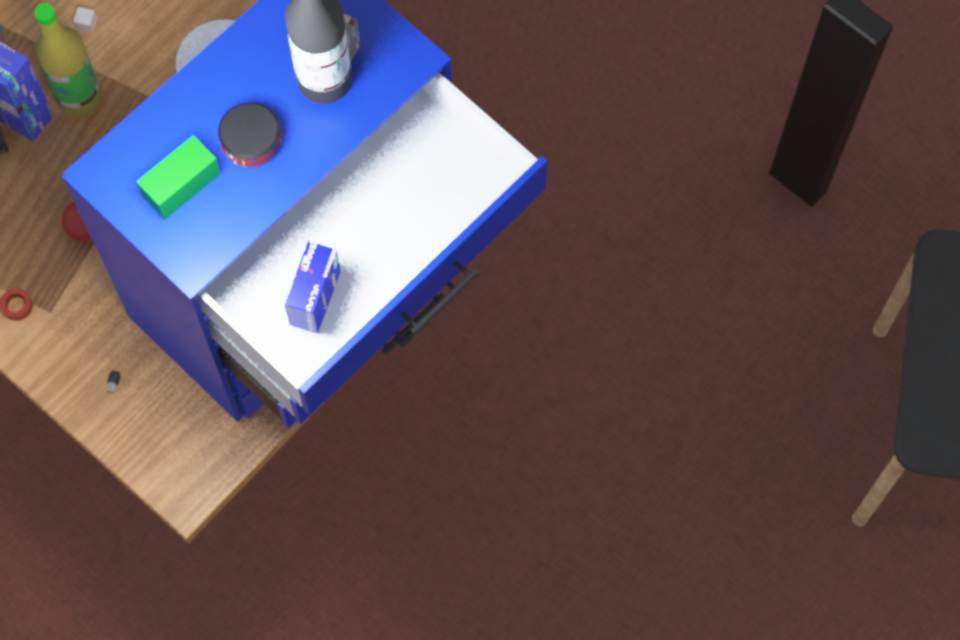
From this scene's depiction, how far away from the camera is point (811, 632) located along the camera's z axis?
12.424ft

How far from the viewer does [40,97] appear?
11.058 ft

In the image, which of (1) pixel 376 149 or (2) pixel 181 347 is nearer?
(1) pixel 376 149

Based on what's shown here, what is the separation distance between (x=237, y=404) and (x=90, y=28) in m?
0.73

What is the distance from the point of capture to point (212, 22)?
349.4cm

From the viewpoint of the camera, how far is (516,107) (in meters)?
4.15

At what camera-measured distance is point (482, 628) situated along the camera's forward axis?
3789mm

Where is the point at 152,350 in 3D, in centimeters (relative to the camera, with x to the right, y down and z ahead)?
(-52.7, 4.9, 331.4)

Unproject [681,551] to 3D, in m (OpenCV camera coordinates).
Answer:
(0.376, 0.432, 3.838)

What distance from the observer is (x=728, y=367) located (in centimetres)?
396.1

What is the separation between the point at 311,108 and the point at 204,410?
65.5 centimetres

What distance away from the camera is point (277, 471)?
3.89 meters

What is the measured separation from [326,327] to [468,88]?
141.6cm

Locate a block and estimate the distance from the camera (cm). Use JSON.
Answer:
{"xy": [178, 177], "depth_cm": 274.2}

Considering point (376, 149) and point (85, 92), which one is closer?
point (376, 149)

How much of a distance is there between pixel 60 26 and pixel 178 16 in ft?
1.08

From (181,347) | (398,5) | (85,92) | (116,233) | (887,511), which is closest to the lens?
(116,233)

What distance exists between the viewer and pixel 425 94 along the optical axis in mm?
2963
